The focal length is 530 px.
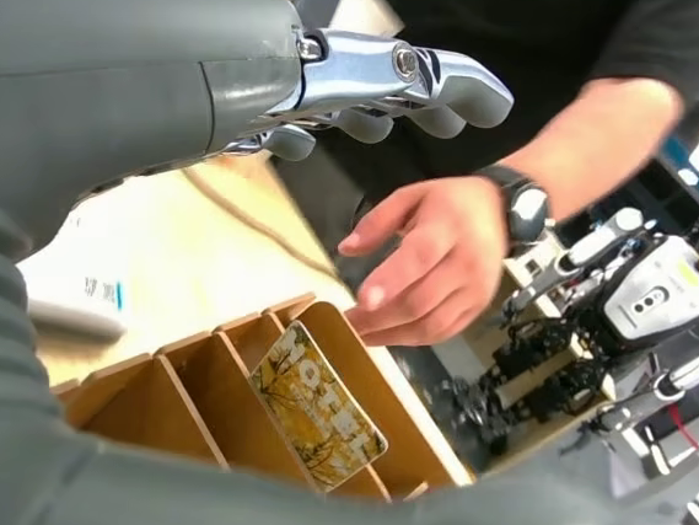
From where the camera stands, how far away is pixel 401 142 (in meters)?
0.648

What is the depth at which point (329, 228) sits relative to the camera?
26.51 inches

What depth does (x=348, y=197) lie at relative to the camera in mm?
668

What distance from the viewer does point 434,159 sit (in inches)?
25.48
